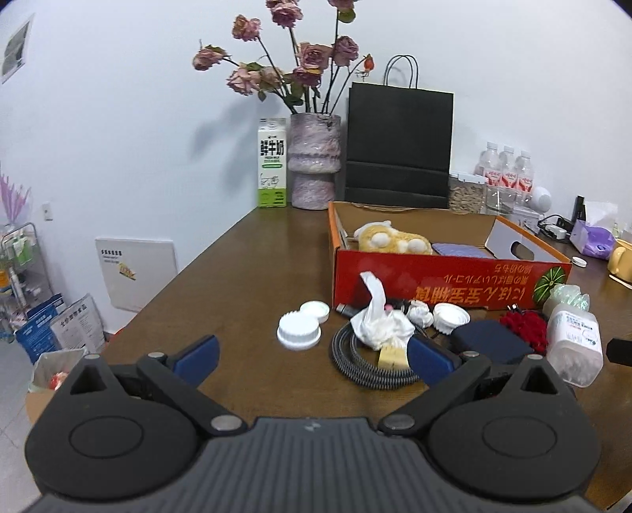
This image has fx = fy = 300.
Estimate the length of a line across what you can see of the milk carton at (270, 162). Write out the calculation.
True size ≈ 7.0 cm
Edge pixels: (258, 162), (286, 162)
Apparent size = 286 - 258 = 28 px
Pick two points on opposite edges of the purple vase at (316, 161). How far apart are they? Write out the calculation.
True size ≈ 12.5 cm
Edge pixels: (288, 161), (339, 161)
Apparent size = 339 - 288 = 51 px
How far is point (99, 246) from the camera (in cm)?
99.2
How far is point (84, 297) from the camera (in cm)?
109.2
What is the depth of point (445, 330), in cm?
27.3
